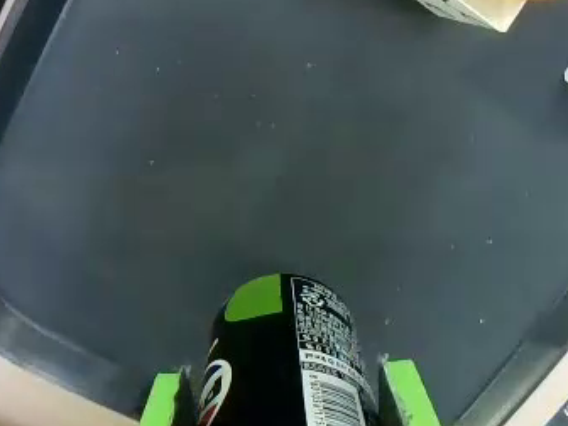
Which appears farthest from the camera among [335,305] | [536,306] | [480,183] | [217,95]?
[536,306]

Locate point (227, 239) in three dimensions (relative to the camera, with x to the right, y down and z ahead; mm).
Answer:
(-21, 10, 232)

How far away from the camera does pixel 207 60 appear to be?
0.20 metres

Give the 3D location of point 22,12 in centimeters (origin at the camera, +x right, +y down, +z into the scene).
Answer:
(-8.9, -6.9, 19.0)

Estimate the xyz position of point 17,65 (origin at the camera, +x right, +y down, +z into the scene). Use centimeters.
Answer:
(-9.4, -5.2, 19.8)

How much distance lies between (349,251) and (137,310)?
8.8 centimetres

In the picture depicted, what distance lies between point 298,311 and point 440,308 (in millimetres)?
100

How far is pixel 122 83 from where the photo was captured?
0.20 m

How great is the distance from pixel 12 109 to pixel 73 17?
1.59 inches

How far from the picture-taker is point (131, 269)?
233 mm

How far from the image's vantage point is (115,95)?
20.7 centimetres

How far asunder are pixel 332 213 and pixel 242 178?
3.7 centimetres

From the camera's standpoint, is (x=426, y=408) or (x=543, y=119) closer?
(x=426, y=408)

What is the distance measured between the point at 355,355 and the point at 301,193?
0.254 ft

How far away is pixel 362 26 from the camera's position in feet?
0.67

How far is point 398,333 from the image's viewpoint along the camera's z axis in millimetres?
256

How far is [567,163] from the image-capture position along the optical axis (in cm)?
23.3

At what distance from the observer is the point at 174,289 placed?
0.24m

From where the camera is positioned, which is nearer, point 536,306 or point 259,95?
point 259,95

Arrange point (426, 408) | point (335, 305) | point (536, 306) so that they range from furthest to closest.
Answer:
point (536, 306)
point (335, 305)
point (426, 408)

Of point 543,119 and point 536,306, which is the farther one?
point 536,306

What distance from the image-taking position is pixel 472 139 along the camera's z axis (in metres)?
0.23

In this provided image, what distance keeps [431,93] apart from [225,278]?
0.10 meters
